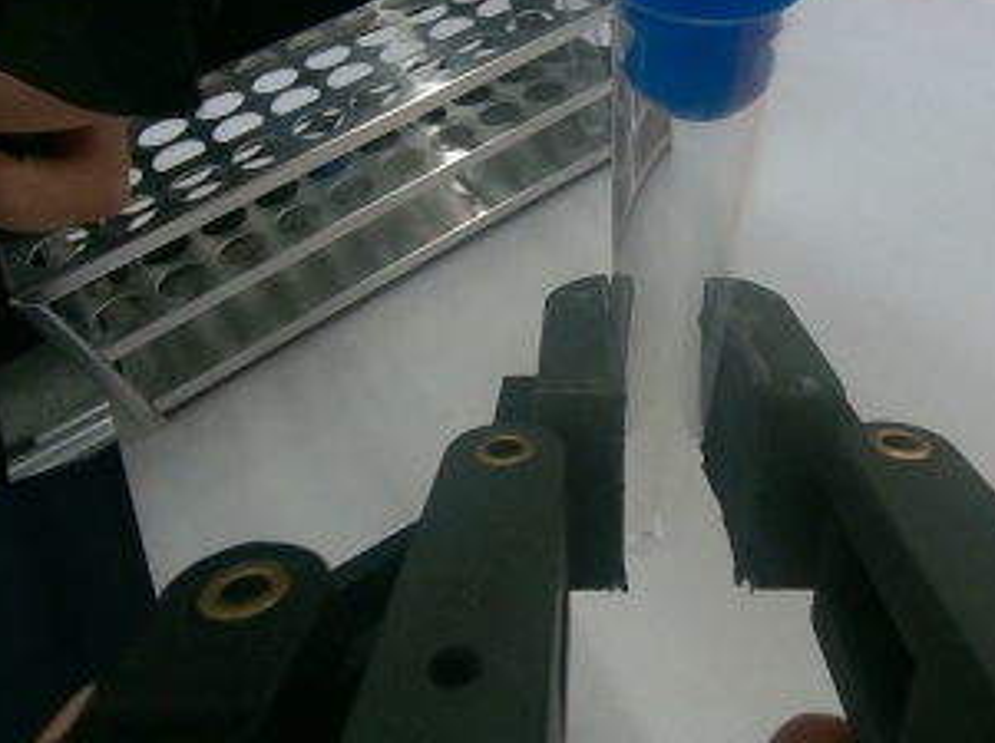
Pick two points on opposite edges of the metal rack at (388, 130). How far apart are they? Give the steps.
Physical size: about 11.0 cm
Opposite edges: (257, 55), (388, 280)
Size in pixels = sqrt((388 - 257)^2 + (280 - 55)^2) = 260 px
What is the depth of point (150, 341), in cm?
26.4
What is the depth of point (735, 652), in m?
0.186
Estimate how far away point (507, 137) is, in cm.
29.1
